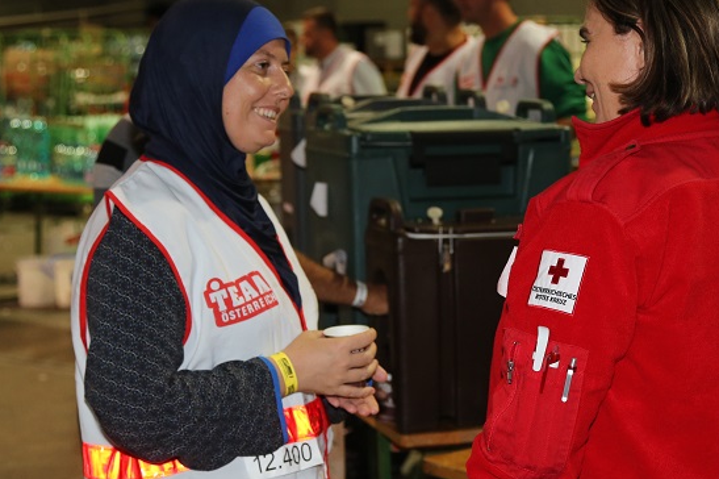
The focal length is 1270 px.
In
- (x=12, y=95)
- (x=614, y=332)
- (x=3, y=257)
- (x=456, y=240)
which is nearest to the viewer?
(x=614, y=332)

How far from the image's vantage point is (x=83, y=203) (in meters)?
13.0

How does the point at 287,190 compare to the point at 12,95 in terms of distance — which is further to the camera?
the point at 12,95

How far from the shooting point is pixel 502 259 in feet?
10.3

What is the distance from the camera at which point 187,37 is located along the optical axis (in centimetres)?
208

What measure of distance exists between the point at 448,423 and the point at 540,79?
2.56 metres

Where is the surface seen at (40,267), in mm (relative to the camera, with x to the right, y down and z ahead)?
(-2167, 190, 8773)

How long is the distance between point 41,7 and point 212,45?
754 inches

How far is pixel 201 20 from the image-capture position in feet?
6.84

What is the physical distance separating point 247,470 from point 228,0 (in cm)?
77

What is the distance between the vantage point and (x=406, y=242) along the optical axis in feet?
10.2

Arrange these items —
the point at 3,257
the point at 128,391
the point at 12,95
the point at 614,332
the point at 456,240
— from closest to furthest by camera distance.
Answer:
the point at 614,332, the point at 128,391, the point at 456,240, the point at 3,257, the point at 12,95

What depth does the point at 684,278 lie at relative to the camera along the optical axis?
1.61 metres

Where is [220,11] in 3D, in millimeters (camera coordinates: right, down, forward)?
(-229, -375, 2096)

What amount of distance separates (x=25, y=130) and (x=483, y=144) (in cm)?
646

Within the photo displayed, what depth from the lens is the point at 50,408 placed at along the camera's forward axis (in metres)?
6.43

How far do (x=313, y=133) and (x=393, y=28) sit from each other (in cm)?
1328

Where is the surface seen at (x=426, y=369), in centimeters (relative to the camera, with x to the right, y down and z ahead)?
(17, 32, 314)

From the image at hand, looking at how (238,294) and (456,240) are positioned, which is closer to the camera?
(238,294)

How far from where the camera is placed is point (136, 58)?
45.1 feet

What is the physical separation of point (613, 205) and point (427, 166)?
6.34 ft

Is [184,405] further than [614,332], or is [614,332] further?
[184,405]

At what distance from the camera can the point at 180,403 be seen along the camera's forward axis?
1.91 metres
